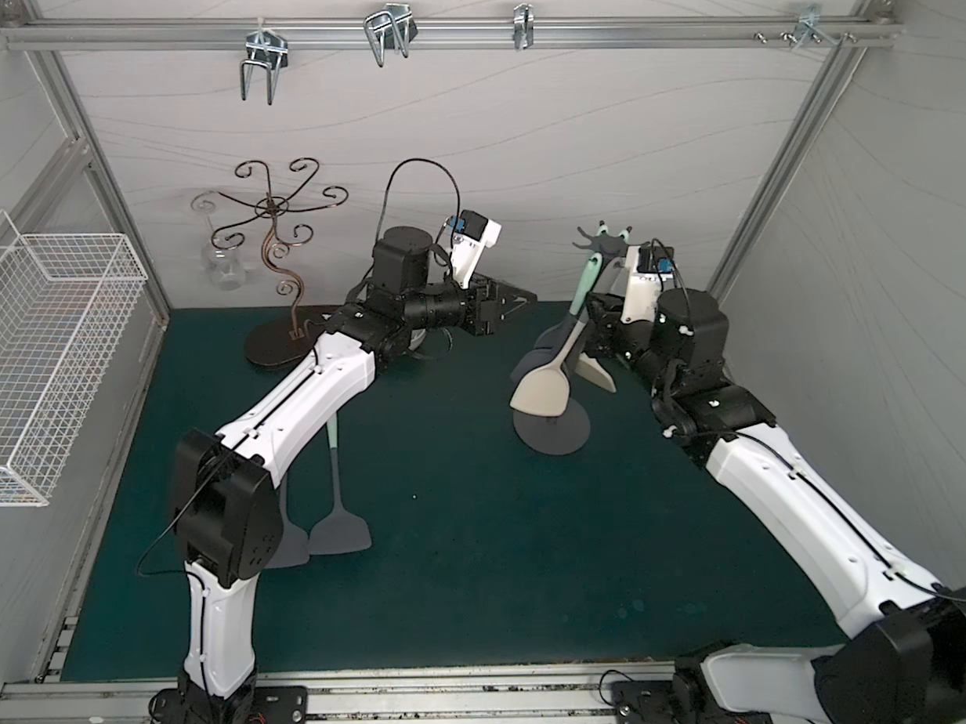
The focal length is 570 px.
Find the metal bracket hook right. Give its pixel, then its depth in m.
(809, 18), 0.780 m
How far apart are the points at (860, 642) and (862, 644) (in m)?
0.002
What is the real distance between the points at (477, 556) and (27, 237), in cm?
78.8
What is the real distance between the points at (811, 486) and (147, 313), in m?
1.199
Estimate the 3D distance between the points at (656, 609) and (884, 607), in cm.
46.6
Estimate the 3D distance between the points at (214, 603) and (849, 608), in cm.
54.5
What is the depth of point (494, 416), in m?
1.058
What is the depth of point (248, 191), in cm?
99.6
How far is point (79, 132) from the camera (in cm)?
92.7
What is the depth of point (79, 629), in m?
0.823
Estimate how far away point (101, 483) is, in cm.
101.9
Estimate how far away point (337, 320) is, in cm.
63.7
